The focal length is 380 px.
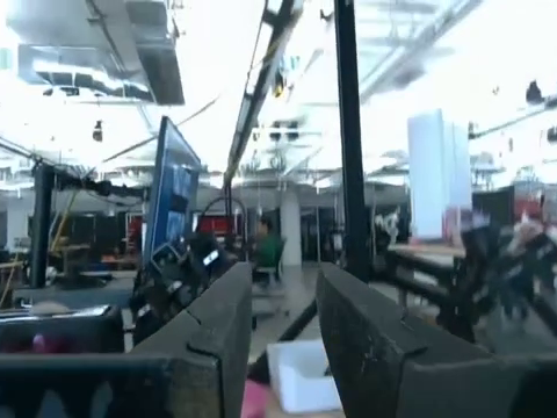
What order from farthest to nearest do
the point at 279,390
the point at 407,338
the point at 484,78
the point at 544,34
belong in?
the point at 484,78
the point at 544,34
the point at 279,390
the point at 407,338

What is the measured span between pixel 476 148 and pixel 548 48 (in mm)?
1288

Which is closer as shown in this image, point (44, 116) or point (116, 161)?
point (44, 116)

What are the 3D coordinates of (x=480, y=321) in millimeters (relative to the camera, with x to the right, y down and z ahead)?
(404, 225, 780)

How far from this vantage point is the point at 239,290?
0.277ft

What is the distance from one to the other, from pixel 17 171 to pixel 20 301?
452.5 centimetres

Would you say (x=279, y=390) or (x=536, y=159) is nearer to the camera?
(x=279, y=390)

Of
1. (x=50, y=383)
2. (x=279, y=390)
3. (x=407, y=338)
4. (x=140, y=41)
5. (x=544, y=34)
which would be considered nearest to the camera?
(x=50, y=383)

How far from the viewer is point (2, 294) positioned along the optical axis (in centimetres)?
369.5

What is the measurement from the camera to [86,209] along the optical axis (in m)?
4.77

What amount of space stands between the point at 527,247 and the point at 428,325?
0.77 meters

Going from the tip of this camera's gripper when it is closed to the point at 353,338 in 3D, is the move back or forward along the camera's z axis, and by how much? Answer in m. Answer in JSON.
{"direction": "back", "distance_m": 0.031}

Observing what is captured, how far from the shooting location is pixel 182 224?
129.6 cm

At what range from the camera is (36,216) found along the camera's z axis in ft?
3.74

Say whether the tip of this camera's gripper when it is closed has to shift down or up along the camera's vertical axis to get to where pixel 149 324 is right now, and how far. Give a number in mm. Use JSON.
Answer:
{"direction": "down", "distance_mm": 168}

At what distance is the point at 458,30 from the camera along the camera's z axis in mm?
3769

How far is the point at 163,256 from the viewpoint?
62.6cm

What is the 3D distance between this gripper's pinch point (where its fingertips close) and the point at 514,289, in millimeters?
767

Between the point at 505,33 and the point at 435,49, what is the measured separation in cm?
62.7

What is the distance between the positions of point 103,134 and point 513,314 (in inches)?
197.27

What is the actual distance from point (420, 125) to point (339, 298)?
4.89 m

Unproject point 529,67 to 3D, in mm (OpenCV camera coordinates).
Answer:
(2829, -1595, 4454)

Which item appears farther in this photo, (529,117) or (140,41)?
(529,117)

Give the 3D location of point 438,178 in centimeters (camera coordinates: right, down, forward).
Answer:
(176.2, -34.1, 431.7)

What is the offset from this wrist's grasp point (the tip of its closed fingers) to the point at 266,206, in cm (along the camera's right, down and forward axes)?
(-18.8, -5.9, 522.8)

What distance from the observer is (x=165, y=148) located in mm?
1084

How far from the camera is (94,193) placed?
1.28 metres
